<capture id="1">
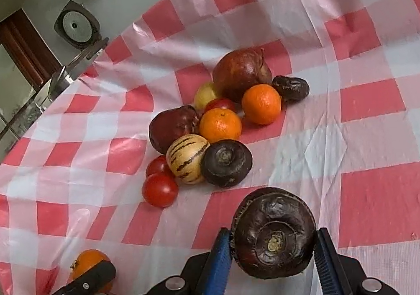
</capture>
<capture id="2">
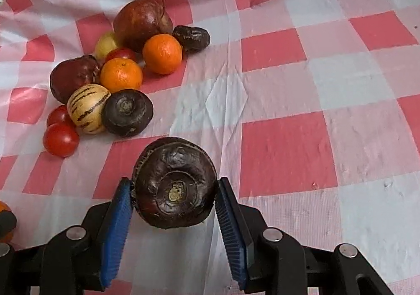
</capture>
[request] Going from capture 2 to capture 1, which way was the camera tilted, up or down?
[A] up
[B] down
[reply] [A] up
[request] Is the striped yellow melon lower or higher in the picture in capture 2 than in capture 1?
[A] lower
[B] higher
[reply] [B] higher
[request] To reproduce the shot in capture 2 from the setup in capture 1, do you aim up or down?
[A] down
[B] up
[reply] [A] down
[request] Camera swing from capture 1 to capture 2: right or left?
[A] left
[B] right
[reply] [B] right
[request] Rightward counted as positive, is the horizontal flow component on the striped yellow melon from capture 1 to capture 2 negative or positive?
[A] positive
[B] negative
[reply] [B] negative
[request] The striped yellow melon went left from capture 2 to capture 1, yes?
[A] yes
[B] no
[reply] [B] no
